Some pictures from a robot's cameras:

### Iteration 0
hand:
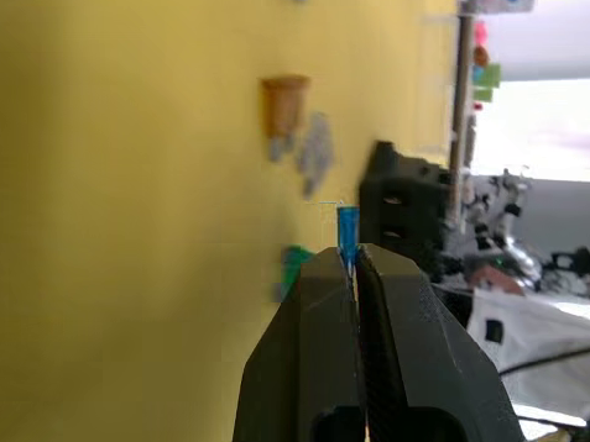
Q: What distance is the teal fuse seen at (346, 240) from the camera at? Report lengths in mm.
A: Approx. 103mm
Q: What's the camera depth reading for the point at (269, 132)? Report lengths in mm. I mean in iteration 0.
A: Approx. 113mm
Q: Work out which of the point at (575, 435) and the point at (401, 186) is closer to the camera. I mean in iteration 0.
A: The point at (401, 186)

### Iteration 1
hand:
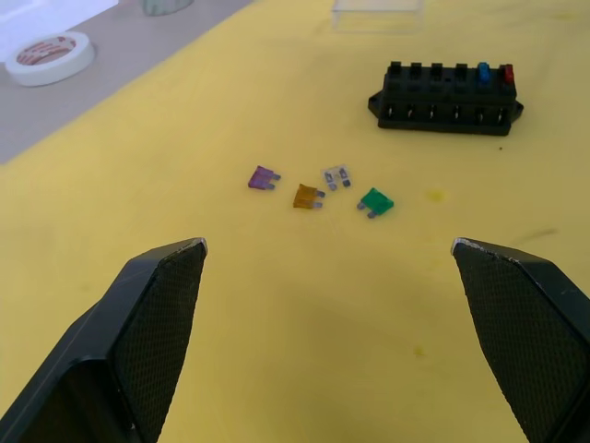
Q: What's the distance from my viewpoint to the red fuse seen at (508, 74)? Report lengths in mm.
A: Approx. 245mm
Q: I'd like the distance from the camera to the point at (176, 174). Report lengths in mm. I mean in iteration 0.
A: Approx. 79mm
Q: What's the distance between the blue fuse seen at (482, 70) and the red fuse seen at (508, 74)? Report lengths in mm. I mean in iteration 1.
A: Approx. 17mm
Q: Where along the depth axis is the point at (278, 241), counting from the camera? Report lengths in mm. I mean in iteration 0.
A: Approx. 125mm
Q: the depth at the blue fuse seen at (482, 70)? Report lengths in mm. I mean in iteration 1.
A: Approx. 251mm
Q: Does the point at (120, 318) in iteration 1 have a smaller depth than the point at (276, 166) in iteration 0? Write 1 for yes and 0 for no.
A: 1
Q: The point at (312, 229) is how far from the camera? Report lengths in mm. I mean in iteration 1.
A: Approx. 224mm
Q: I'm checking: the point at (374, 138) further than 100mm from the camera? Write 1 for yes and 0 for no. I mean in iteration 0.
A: 1
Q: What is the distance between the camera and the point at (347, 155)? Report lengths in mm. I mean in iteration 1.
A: Approx. 264mm
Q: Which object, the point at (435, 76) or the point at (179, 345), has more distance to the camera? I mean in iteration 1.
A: The point at (435, 76)
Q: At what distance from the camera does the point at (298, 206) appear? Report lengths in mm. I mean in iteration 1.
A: Approx. 238mm
